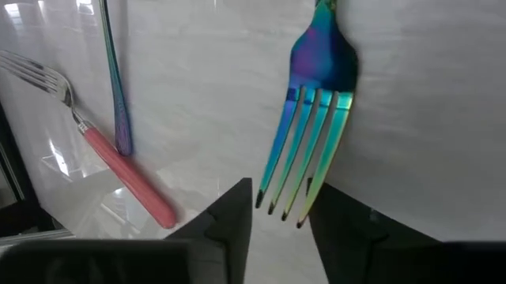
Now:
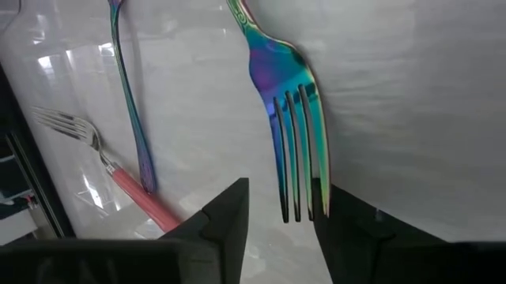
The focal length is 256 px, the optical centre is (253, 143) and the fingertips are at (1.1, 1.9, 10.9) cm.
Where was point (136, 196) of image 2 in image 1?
[110, 159]
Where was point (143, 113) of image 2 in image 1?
[124, 69]
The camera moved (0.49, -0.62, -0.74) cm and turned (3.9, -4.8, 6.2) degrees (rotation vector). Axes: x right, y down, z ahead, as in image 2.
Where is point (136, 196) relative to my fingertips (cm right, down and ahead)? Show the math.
In image 1: (110, 159)
Lens distortion: small
With the camera's turn undone = (110, 159) rotated by (-3.9, 4.8, -6.2) degrees = (139, 189)
Parallax in y = 189 - 196 = -7 px, too small to triangulate
Estimated depth ≈ 20.0 cm
Right of the camera = (x - centre x) * depth / focal length = (136 - 253) * 20.0 / 256 = -9.1 cm
Down from the camera = (y - centre y) * depth / focal length = (196 - 143) * 20.0 / 256 = 4.1 cm
Offset = (right, down, depth) - fingertips = (-9.1, 4.1, 20.0) - (1.1, 1.9, 10.9) = (-10.2, 2.2, 9.1) cm
If I closed now, would that point be between the fingertips? no
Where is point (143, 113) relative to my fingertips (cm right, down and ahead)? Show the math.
In image 1: (124, 69)
Lens distortion: small
With the camera's turn undone = (124, 69) rotated by (-3.9, 4.8, -6.2) degrees = (146, 102)
Parallax in y = 102 - 113 = -11 px
Pixels from centre = 102 - 143 = -41 px
Depth = (focal length * move down - pixels from centre * move ahead) / parallax = (256 * (-0.62) - (-41) * (-0.74)) / (-11) = (-158.72 - 30.34) / (-11) = -189.06 / (-11) = 17.2 cm
Right of the camera = (x - centre x) * depth / focal length = (143 - 253) * 17.2 / 256 = -7.4 cm
Down from the camera = (y - centre y) * depth / focal length = (113 - 143) * 17.2 / 256 = -2.0 cm
Offset = (right, down, depth) - fingertips = (-7.4, -2.0, 17.2) - (1.1, 1.9, 10.9) = (-8.5, -3.9, 6.3) cm
If I closed now, would that point be between the fingertips? no
